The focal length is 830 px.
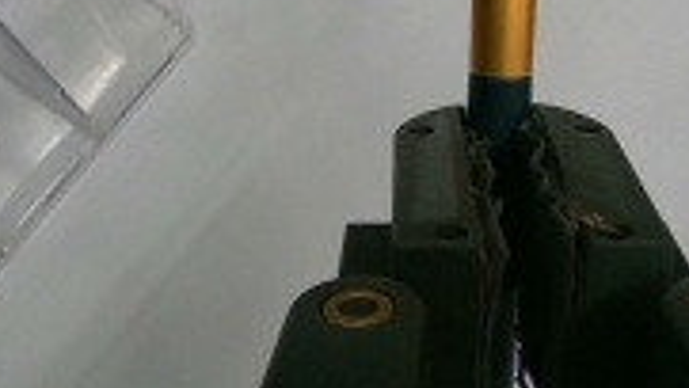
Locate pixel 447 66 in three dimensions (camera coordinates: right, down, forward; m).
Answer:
(0.031, -0.038, 0.242)

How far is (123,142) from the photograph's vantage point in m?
0.239

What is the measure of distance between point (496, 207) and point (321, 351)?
3.2 centimetres

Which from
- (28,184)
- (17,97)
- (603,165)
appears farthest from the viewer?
(28,184)

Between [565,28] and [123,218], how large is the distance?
0.457 ft

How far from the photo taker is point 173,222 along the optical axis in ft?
0.762

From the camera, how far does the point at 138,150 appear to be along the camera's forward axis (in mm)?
238

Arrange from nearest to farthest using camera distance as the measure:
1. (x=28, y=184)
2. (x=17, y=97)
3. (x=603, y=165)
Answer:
(x=603, y=165)
(x=17, y=97)
(x=28, y=184)

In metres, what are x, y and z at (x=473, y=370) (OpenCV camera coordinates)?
(0.012, 0.017, 0.079)

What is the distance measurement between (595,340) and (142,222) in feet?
0.573

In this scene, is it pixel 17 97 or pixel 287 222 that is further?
pixel 287 222

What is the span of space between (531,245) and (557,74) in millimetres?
164

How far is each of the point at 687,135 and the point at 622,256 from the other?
0.179 m

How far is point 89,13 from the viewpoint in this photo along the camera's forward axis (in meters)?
0.194

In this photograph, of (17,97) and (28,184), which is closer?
(17,97)

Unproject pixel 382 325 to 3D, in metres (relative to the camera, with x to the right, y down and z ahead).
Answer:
(0.003, 0.011, 0.069)

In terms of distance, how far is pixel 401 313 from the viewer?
7.0 centimetres

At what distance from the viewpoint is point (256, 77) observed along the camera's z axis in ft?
0.796

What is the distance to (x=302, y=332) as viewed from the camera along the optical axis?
2.70 inches

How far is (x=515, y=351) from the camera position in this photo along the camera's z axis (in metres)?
0.094

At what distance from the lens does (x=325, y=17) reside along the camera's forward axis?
247mm
